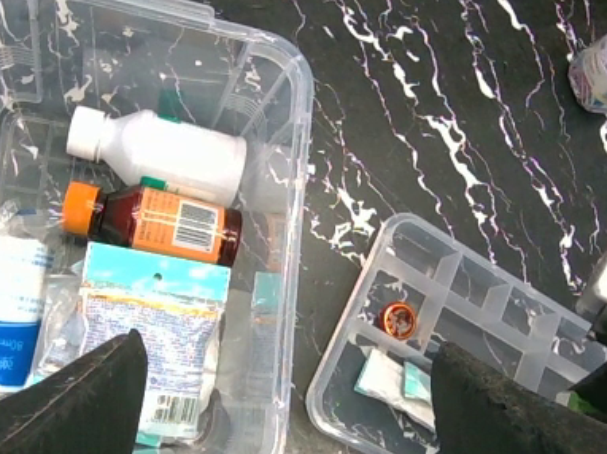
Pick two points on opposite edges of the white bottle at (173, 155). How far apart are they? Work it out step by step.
Actual span ≈ 10.0 cm
Edge pixels: (68, 132), (242, 170)
Apparent span = √((242 − 68)² + (170 − 132)²) = 178 px
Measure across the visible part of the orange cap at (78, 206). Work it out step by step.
Actual span ≈ 2.9 cm
Edge pixels: (71, 233), (85, 182)
Apparent span = √((85 − 71)² + (233 − 182)²) = 53 px
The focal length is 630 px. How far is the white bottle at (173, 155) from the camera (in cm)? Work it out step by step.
Depth = focal length × actual span ÷ apparent span = 630 × 10.0 ÷ 178 = 35.4 cm
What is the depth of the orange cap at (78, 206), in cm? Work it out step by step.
Depth = focal length × actual span ÷ apparent span = 630 × 2.9 ÷ 53 = 34.5 cm
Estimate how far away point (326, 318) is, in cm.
41.5
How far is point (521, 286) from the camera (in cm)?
44.7
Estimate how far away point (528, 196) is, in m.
0.486
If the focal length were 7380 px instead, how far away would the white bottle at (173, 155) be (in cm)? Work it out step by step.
Depth = focal length × actual span ÷ apparent span = 7380 × 10.0 ÷ 178 = 414.6 cm
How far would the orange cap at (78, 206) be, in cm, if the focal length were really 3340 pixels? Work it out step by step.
Depth = focal length × actual span ÷ apparent span = 3340 × 2.9 ÷ 53 = 182.8 cm
